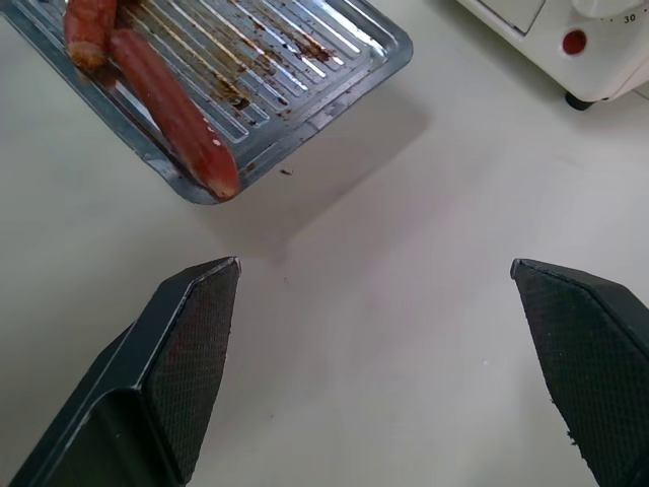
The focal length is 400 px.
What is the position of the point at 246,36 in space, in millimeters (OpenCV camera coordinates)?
(-40, -113, 216)

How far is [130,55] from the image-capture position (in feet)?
0.587

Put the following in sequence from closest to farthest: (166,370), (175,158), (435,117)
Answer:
(166,370), (175,158), (435,117)

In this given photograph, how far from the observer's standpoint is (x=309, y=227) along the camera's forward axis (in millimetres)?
192

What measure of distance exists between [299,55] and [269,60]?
1.7cm

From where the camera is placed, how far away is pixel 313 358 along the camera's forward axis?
0.156 metres

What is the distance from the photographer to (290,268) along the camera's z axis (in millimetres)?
179

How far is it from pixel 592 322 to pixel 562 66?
8.19 inches

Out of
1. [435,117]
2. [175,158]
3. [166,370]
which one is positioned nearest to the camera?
[166,370]

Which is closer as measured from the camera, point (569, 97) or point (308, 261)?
point (308, 261)

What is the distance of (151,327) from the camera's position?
0.214ft

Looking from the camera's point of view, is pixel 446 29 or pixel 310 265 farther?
pixel 446 29

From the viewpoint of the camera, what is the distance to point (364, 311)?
0.173m

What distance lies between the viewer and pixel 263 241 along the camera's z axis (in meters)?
0.183

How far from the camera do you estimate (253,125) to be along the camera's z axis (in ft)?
0.644

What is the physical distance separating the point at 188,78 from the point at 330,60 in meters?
0.075

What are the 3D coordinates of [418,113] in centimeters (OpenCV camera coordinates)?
(5.9, -7.8, 23.9)

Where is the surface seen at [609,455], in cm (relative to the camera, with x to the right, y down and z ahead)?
(4.8, 3.5, 6.6)

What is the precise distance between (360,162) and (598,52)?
0.139 meters

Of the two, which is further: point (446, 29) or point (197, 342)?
point (446, 29)

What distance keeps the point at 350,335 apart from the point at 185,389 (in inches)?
4.16

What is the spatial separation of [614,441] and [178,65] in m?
0.226

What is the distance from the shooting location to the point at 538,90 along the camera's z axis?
26.2 centimetres
